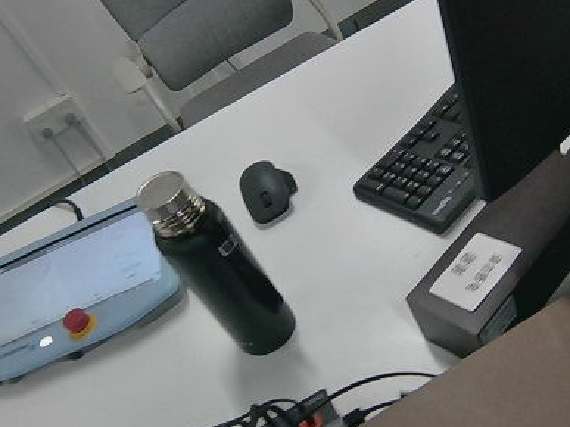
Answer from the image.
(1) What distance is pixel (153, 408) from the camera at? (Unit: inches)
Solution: 27.9
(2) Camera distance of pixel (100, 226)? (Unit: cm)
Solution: 94.5
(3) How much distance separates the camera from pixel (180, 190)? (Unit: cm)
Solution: 58.8
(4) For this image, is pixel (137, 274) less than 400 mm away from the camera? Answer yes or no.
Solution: no
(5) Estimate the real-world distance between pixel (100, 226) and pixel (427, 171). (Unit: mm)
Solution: 449
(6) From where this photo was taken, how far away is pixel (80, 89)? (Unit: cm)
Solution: 242.1
